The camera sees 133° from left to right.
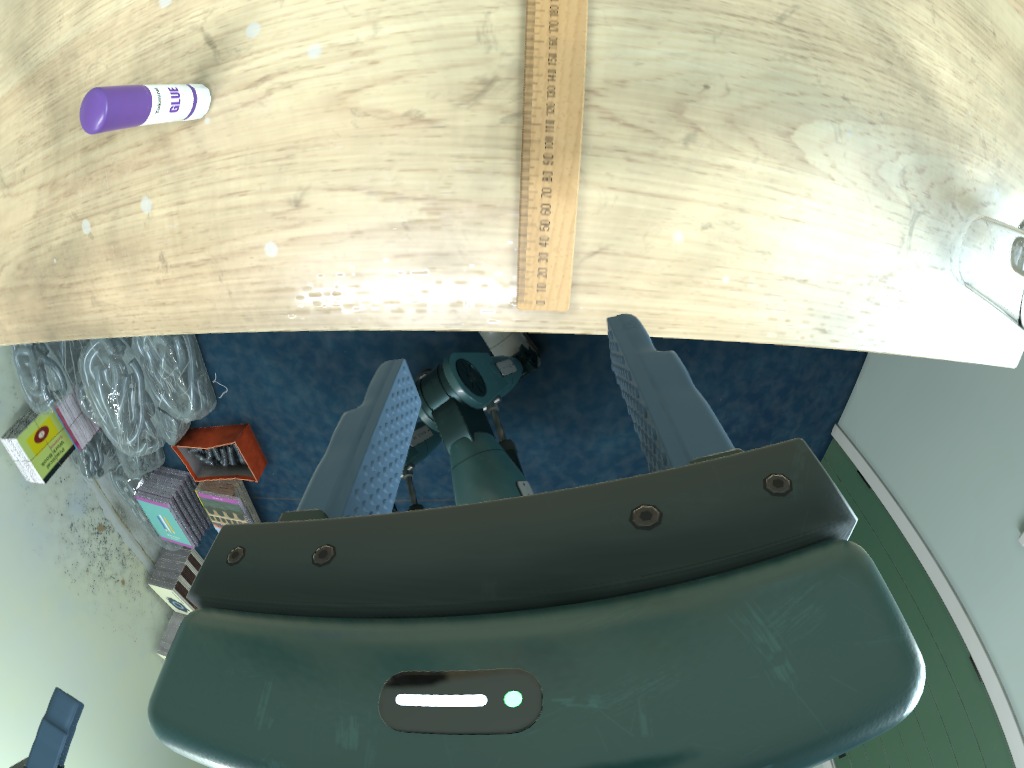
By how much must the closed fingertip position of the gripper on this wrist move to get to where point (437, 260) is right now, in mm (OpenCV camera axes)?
(-45, -69, 111)

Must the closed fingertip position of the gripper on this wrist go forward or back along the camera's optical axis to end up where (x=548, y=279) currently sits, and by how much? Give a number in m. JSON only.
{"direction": "forward", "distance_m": 0.115}

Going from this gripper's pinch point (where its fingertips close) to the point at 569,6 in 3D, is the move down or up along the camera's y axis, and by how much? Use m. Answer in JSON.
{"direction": "up", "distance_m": 0.199}

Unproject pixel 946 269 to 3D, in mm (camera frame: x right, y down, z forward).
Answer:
(391, -103, 248)

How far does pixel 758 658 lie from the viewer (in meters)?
0.04

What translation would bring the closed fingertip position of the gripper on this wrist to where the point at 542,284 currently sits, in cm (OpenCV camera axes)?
(2.0, -5.4, 11.6)

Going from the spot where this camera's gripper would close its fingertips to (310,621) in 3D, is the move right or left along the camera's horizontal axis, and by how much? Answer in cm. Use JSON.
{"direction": "left", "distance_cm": 2.8}

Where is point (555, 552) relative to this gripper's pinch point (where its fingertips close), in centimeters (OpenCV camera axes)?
(0.7, 3.0, -9.6)

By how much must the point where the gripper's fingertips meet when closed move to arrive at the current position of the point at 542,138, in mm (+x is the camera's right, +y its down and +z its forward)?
(18, -130, 68)

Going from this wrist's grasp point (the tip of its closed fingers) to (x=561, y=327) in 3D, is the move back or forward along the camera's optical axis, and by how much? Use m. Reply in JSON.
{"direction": "forward", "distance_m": 0.136}

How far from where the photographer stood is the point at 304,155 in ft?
0.73

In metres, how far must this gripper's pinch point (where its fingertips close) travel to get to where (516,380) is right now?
0.77

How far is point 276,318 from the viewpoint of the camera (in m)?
0.28

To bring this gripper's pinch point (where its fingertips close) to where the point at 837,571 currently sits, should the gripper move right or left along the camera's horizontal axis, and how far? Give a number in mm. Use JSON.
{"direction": "right", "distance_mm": 41}

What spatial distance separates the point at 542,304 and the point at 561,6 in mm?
185

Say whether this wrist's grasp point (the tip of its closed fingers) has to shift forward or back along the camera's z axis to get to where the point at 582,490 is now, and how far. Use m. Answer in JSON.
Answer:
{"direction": "back", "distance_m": 0.088}

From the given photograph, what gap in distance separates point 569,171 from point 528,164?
2.4cm

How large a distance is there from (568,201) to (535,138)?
0.138 feet

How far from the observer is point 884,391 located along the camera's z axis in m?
1.11

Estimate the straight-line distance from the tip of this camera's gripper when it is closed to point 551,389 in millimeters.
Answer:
1124
